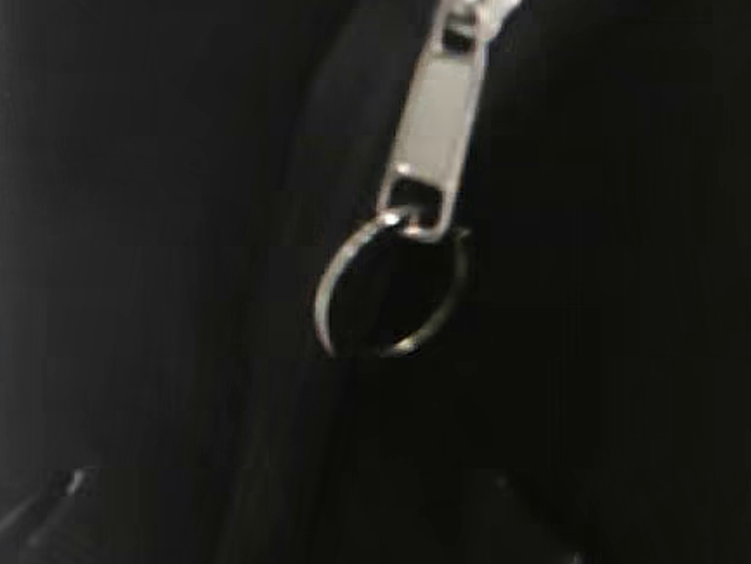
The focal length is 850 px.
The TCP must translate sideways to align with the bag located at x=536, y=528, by 2.8 cm right.
